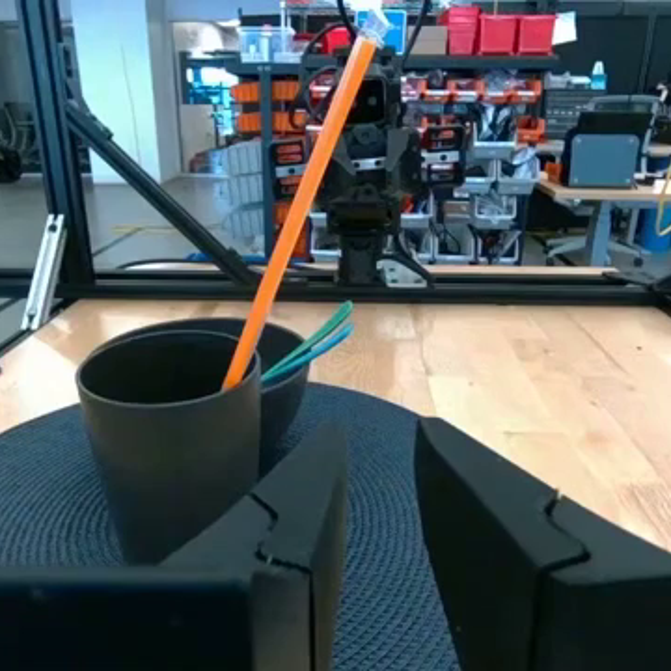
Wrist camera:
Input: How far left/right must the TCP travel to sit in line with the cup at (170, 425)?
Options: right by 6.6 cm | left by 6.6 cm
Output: left by 6.6 cm
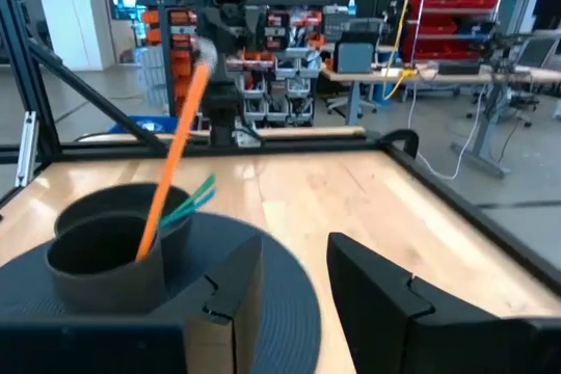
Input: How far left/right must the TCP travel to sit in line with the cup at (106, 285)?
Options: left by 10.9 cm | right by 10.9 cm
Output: left by 10.9 cm
